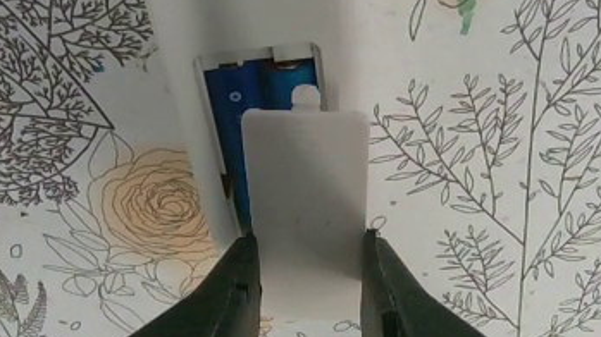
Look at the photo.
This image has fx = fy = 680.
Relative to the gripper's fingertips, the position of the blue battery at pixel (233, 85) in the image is higher.
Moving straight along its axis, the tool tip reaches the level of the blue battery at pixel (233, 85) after 1.2 cm.
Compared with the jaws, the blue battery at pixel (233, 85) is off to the left.
